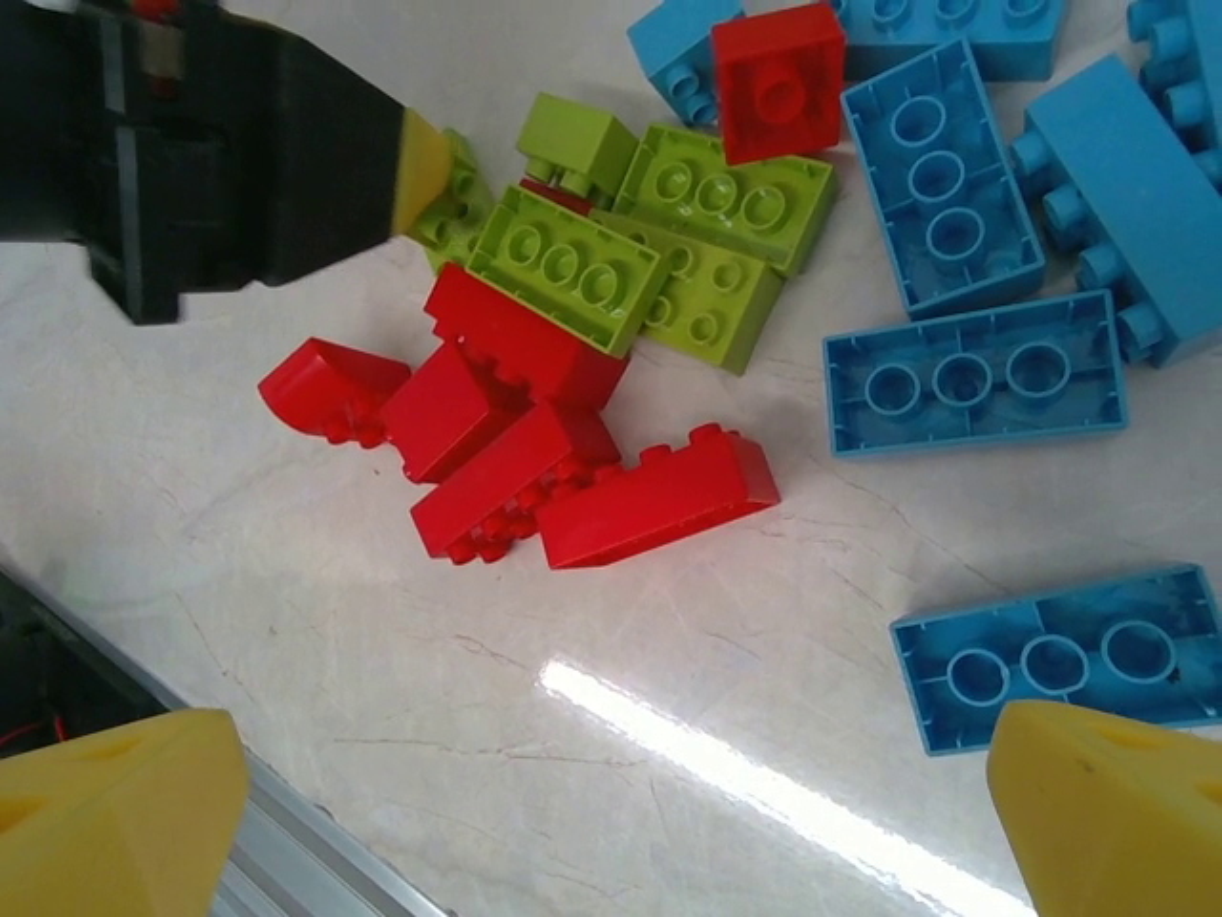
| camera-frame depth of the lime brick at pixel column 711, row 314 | 21.0 cm |
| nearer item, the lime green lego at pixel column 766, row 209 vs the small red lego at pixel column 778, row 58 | The small red lego |
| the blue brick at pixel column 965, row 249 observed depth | 19.1 cm |
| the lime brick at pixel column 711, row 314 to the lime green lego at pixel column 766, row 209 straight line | 3.9 cm |
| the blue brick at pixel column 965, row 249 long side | 6.6 cm |
